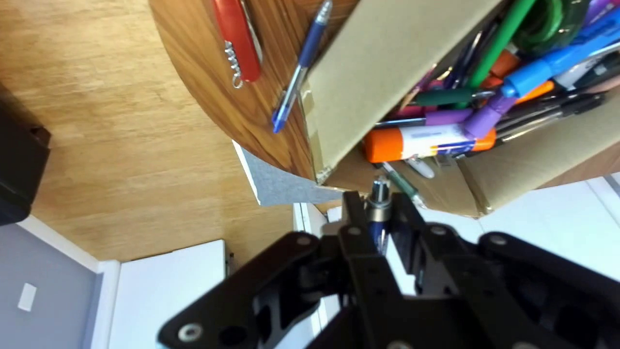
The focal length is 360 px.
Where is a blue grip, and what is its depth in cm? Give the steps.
Position in the image: (313, 39)
Opposite edges: (302, 67), (319, 24)
Apparent span = √((319 - 302)² + (67 - 24)²) = 46 px
Real span ≈ 3.7 cm
Distance = focal length × real span / apparent span = 360 × 3.7 / 46 = 29.0 cm
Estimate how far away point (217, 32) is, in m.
0.27
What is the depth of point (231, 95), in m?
0.32
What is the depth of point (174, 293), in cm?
250.5
